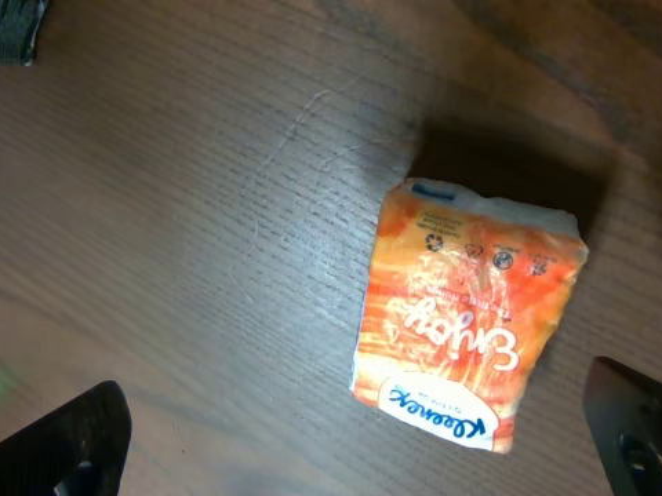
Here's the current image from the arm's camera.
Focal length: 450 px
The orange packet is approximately 5.0 cm in width.
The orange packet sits 11.1 cm from the camera.
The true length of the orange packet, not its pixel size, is 7.2 cm.
